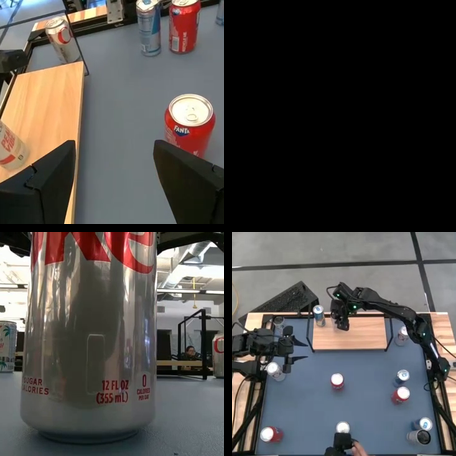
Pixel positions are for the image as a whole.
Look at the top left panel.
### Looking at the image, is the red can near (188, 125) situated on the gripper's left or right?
Right

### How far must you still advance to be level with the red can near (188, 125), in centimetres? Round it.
14 cm

